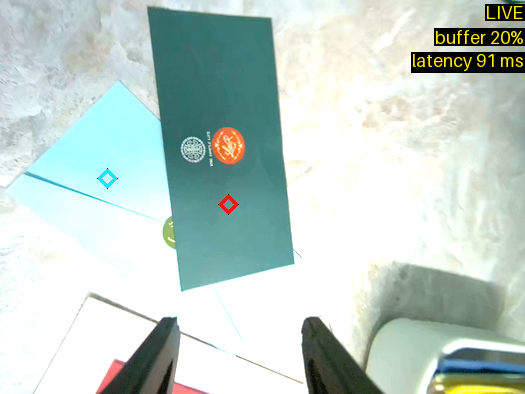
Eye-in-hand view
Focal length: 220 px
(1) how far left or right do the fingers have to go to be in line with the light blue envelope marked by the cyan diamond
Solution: Left by 4.2 in.
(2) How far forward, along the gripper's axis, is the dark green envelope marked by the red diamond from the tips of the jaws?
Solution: 4.6 in.
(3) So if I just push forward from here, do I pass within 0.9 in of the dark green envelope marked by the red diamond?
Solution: Yes.
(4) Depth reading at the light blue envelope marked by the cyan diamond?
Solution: 7.0 in.
